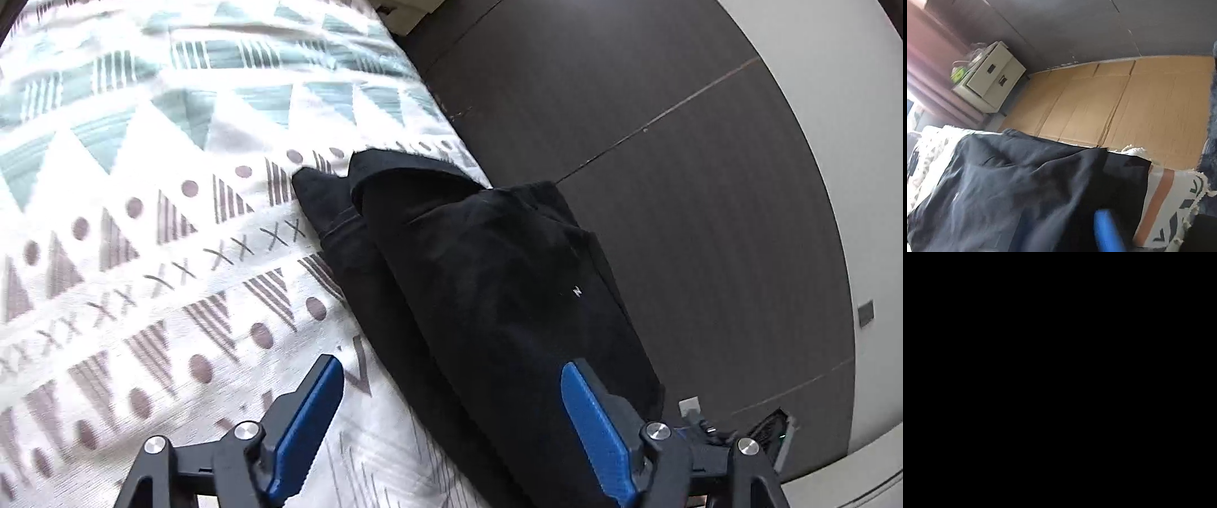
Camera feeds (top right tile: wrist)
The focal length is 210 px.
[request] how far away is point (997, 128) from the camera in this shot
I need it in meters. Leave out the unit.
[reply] 1.68
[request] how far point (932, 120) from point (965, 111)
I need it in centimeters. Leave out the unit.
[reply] 31
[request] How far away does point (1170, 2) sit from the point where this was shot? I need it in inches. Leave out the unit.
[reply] 30
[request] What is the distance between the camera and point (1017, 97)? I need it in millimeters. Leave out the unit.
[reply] 1728
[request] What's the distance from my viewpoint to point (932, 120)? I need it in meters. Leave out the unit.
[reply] 1.56
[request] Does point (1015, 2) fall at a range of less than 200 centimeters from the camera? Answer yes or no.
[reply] Yes
